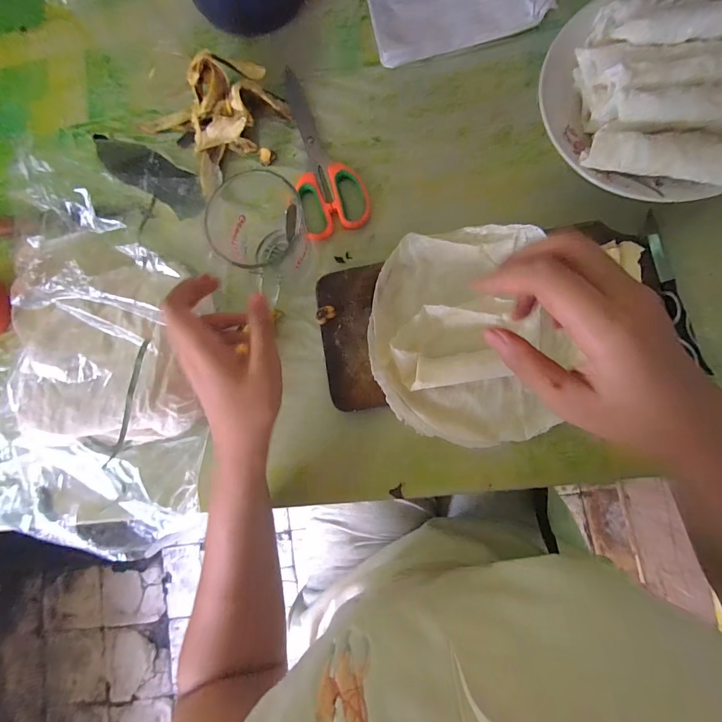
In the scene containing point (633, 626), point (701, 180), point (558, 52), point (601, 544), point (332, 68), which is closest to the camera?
point (633, 626)

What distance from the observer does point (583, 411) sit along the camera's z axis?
0.192 meters

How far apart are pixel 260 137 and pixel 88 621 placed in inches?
60.85

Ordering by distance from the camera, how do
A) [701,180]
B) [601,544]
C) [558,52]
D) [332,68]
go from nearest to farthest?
[701,180] < [558,52] < [332,68] < [601,544]

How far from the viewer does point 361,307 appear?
0.354 m

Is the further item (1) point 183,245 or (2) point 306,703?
(1) point 183,245

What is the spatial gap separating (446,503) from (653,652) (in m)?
0.329

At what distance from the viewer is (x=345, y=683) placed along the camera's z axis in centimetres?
21.3

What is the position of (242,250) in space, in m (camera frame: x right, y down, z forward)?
(-0.109, -0.101, 0.340)

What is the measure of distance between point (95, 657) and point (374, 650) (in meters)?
1.421

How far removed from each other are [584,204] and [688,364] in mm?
225

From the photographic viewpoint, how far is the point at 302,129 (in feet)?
1.298

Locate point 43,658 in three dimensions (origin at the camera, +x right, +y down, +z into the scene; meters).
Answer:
(-1.002, 0.937, 1.169)

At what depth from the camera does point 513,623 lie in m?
0.219

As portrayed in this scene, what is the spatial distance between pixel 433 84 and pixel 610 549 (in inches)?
45.00

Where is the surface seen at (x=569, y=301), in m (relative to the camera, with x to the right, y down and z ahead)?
(0.096, -0.027, 0.172)

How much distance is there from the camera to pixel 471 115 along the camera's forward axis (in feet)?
1.224

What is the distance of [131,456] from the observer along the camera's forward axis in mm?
366

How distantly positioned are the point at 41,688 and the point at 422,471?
5.446 feet

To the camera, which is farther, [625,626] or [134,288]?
[134,288]

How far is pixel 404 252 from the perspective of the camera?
0.344 meters

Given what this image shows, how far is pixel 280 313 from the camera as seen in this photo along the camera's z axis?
0.369 m

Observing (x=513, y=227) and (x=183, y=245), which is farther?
(x=183, y=245)
